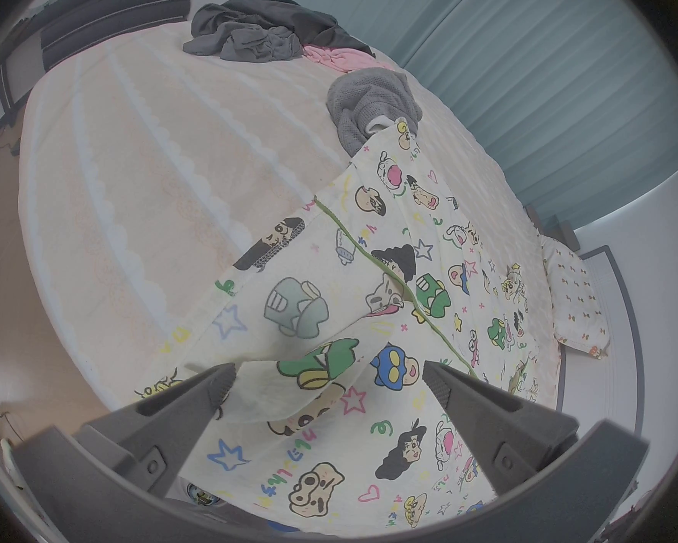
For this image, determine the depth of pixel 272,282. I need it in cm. 14.1
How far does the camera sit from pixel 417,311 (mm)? 190
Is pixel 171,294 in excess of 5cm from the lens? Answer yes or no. yes
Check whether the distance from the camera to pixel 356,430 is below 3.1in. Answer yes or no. no
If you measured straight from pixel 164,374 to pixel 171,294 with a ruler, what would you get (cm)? 5.2
